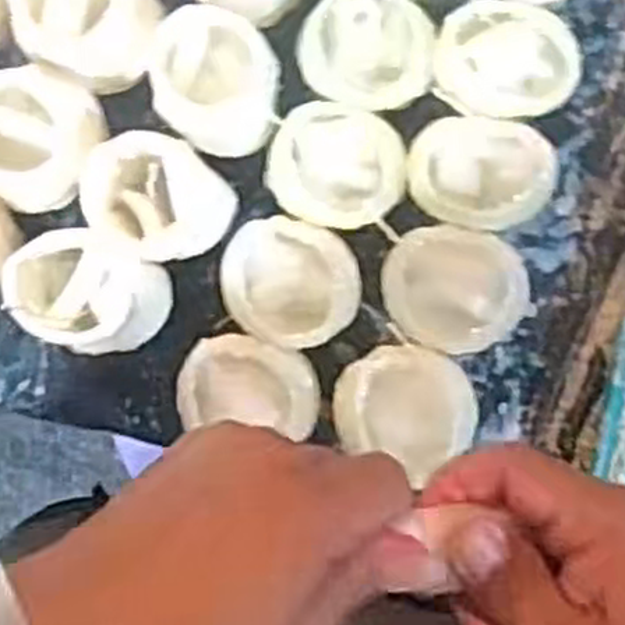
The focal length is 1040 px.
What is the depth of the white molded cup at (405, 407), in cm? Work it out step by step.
Edge pixels: (332, 414), (478, 414)
Actual size ~ 8.1 cm
Size in pixels = 478 - 332 = 146 px
Depth = focal length * actual size / size in pixels = 1040 * 8.1 / 146 = 57.7 cm
